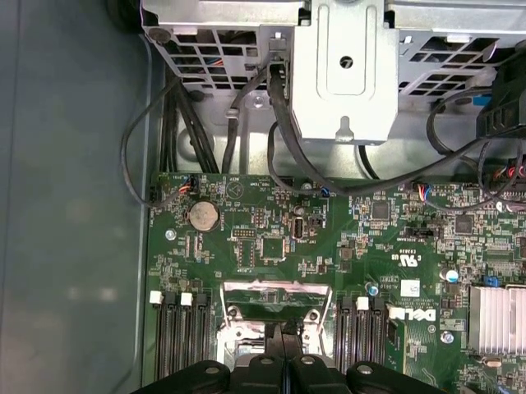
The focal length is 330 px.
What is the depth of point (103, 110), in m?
0.170
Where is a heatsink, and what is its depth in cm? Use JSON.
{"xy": [497, 309], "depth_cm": 21.5}
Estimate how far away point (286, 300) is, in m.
0.227
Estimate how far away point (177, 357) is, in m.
0.226
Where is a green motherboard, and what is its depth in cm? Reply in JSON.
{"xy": [260, 252], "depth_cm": 22.9}
